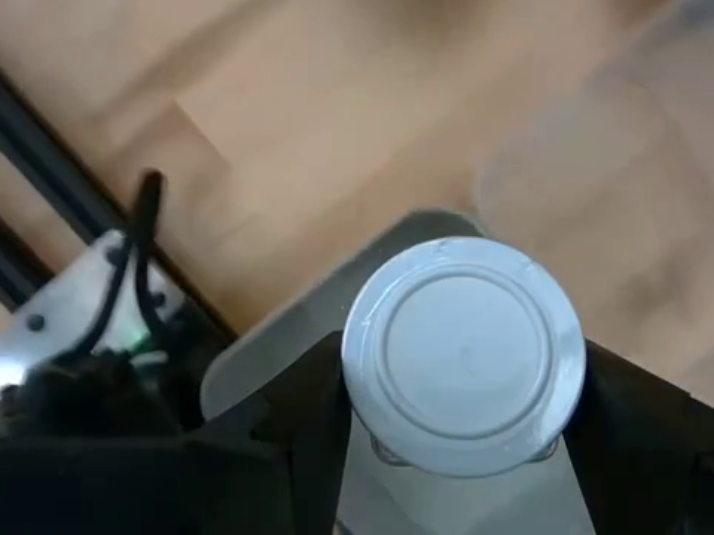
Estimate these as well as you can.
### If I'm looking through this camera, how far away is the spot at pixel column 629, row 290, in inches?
10.8 inches

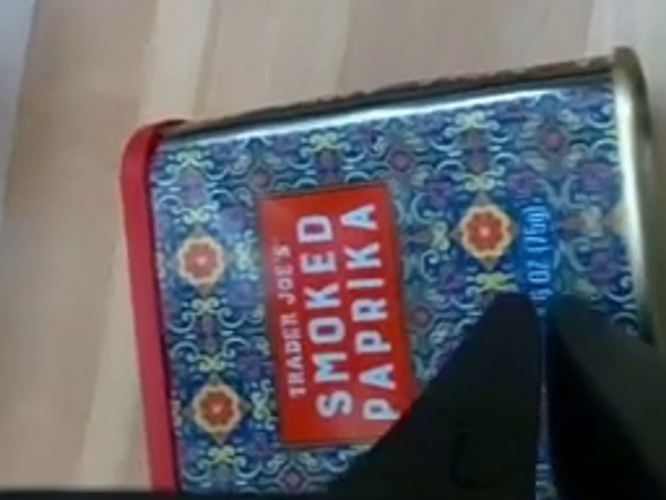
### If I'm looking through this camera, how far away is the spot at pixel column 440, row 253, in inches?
4.6 inches

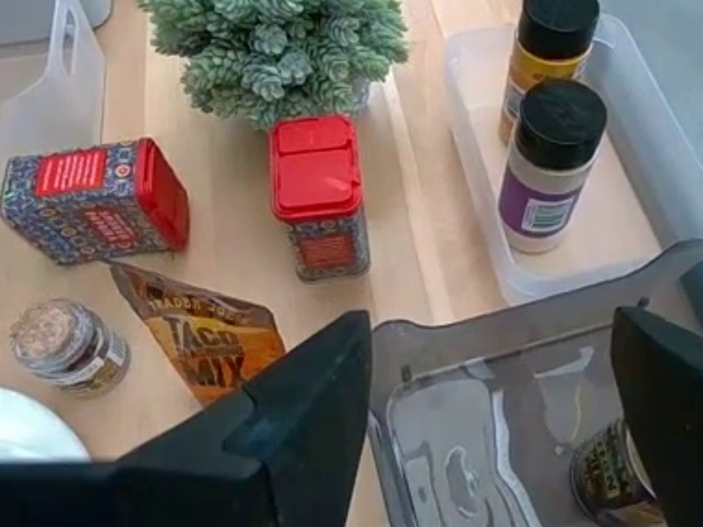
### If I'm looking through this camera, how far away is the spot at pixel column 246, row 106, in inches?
14.1 inches

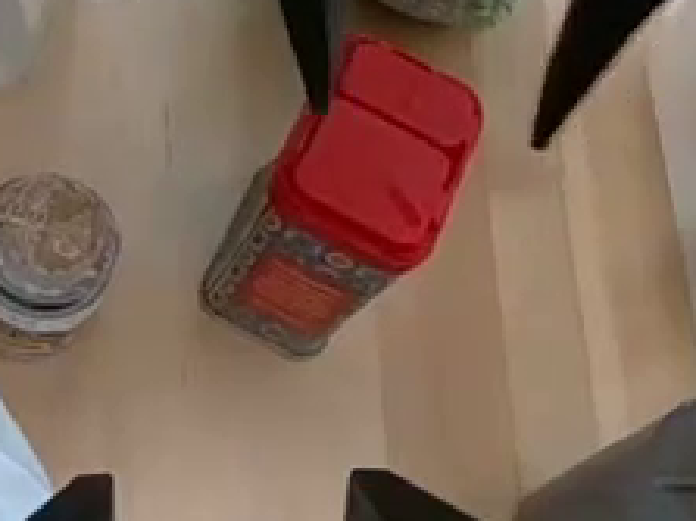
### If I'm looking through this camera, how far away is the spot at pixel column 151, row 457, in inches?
12.2 inches

